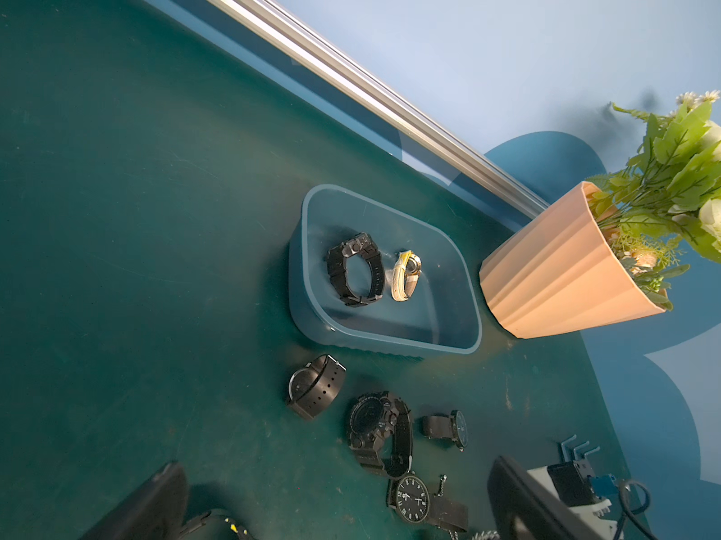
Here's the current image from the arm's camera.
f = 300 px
Prompt: Calculate the distance from pixel (207, 491) to pixel (243, 50). Report lengths in centimeters. Tell me briefly.
Response: My estimate is 47.4 centimetres.

Prompt: Q: distance between pixel (92, 430) and pixel (514, 201), in centimeters? Tell me briefly.
Response: My estimate is 65.4 centimetres.

Prompt: Which has more distance from the camera: pixel (125, 154) or pixel (294, 100)? Tell me briefly.
Response: Pixel (294, 100), I'd say.

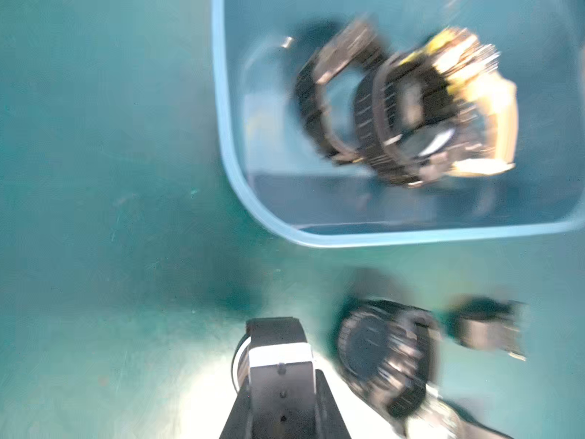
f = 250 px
Prompt: Calculate the distance from pixel (262, 284) to pixel (306, 18). Report lengths in centimeters. Tell me briefly.
Response: My estimate is 16.8 centimetres.

Prompt: Q: distance between pixel (559, 420) and pixel (104, 67), in centimeters? Tell me briefly.
Response: My estimate is 45.9 centimetres.

Prompt: Which has more distance from the camera: pixel (559, 420) or pixel (315, 137)? Tell me briefly.
Response: Pixel (559, 420), I'd say.

